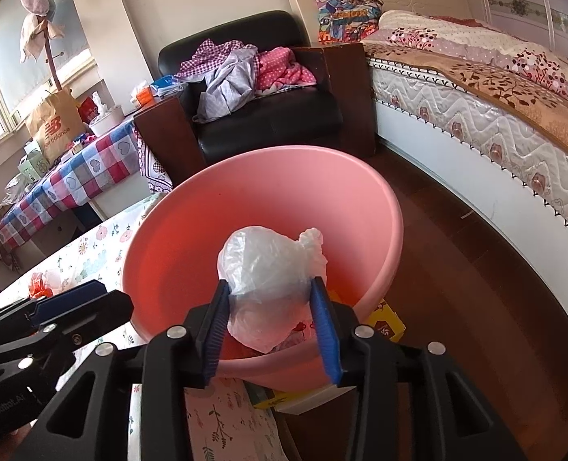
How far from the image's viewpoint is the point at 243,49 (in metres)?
0.896

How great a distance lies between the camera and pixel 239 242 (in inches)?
4.82

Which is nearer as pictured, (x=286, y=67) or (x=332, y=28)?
(x=286, y=67)

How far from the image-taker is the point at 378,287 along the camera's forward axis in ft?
0.382

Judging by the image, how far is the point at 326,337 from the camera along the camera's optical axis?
84mm

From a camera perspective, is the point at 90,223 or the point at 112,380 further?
the point at 90,223

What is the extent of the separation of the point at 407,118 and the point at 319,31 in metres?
0.806

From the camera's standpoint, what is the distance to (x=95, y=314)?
0.289 ft

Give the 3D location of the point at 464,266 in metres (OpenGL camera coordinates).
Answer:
(0.536, -0.111, -0.593)

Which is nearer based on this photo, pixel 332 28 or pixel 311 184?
pixel 311 184

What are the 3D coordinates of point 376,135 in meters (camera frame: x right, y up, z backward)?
(0.434, 0.437, -1.043)

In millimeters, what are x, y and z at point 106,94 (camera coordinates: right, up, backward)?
(-1127, 867, -1110)

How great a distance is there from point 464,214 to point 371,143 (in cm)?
51.1

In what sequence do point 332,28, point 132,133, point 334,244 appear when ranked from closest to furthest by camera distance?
point 334,244 < point 132,133 < point 332,28

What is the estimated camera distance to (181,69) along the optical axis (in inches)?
38.19

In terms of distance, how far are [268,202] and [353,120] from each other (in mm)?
829

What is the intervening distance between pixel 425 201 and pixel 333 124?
45.0 cm

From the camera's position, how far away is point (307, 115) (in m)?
0.856

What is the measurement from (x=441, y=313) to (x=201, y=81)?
1341mm

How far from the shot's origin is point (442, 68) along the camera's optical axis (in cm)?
50.2

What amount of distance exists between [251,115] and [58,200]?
0.923 m

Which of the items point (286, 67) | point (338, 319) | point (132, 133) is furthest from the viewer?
point (286, 67)

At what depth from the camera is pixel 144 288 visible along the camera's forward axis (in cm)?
18.1
